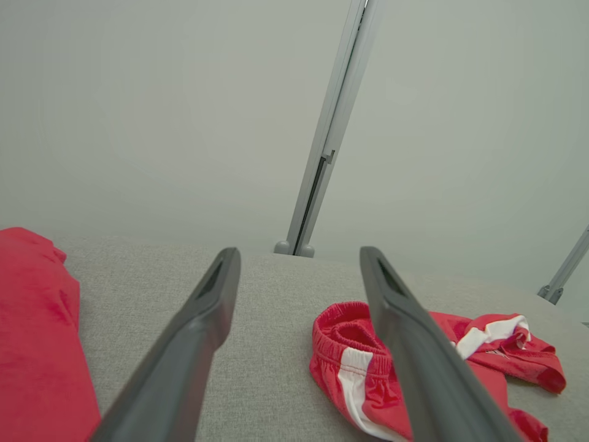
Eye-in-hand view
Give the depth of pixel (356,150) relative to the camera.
~0.740m.
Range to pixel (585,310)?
~1.155m.
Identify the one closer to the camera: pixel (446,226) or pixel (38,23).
Pixel (38,23).
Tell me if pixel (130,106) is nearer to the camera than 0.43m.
No.
